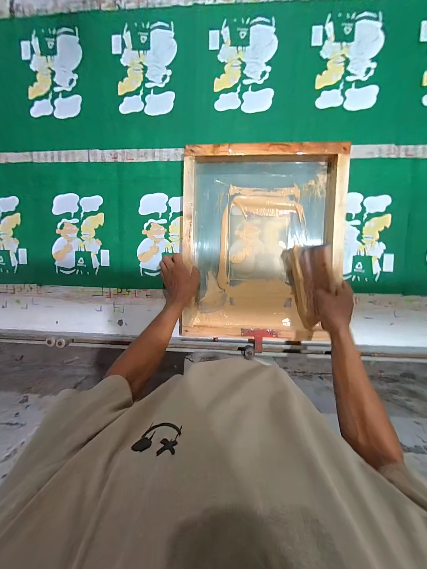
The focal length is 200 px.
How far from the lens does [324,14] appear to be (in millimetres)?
567

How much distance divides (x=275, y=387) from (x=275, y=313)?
0.988 ft

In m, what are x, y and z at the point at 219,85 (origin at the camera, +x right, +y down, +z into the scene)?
(0.019, -0.582, 0.598)

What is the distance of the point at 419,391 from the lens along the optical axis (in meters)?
1.156

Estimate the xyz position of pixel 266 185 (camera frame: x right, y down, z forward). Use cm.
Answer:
(15.8, -29.2, 60.6)

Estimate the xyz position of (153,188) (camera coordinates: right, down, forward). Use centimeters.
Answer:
(-18.7, -29.6, 63.5)

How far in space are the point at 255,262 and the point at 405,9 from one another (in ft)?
2.532

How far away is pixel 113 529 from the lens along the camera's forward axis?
0.139 metres

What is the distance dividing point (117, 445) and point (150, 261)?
51.4 cm

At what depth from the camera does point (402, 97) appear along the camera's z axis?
1.895ft

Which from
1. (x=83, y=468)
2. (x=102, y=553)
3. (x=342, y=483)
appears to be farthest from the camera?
(x=342, y=483)

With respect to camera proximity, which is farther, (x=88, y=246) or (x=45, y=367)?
(x=45, y=367)

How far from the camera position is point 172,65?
0.603 meters

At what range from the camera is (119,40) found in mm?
596

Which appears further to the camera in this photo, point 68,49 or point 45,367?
point 45,367

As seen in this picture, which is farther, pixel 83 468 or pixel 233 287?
pixel 233 287

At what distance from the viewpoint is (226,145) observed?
1.874ft

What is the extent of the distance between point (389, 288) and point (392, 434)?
0.431 meters

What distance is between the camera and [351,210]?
61.0cm

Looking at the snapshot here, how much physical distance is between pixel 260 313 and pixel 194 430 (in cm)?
44.6

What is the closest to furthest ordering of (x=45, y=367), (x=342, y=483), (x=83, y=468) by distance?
1. (x=83, y=468)
2. (x=342, y=483)
3. (x=45, y=367)

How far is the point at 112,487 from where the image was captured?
16.3cm

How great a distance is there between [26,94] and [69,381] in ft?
4.386
